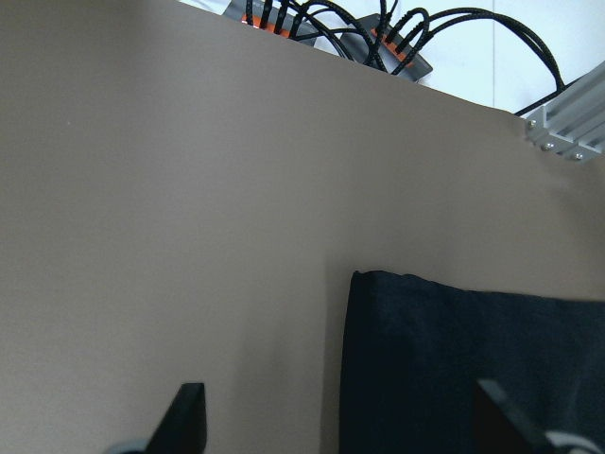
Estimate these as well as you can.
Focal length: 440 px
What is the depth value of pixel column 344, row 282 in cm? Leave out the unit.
32.1
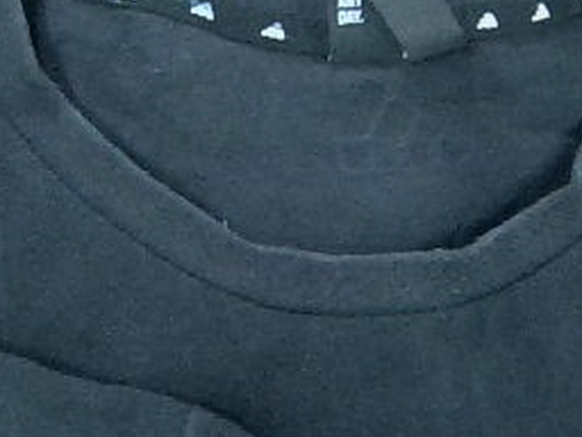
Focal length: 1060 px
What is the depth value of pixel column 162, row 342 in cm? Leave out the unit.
25.9
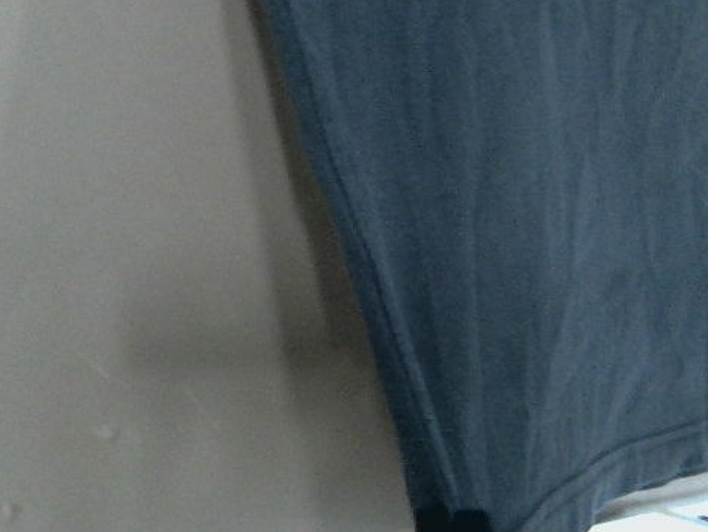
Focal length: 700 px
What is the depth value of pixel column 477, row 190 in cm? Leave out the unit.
20.4
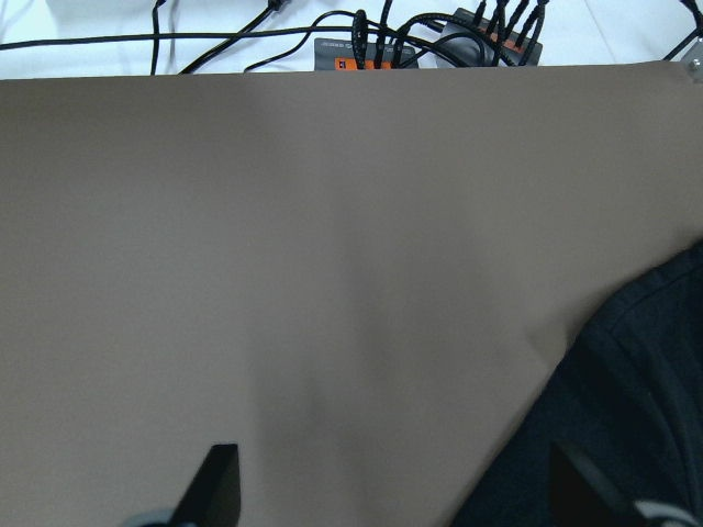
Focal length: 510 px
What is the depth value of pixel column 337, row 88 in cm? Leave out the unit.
38.5
